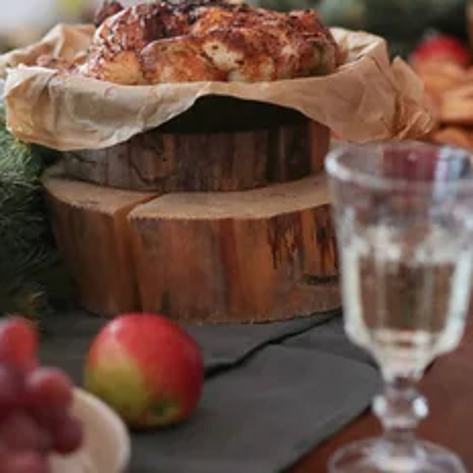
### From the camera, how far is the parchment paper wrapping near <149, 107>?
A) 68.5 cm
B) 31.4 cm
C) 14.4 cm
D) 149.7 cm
D)

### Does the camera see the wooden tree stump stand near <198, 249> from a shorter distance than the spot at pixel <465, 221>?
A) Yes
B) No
B)

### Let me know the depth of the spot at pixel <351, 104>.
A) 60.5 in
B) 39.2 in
A)

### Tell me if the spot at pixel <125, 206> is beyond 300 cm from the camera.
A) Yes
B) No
B)

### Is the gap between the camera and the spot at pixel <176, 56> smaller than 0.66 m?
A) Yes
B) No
B)

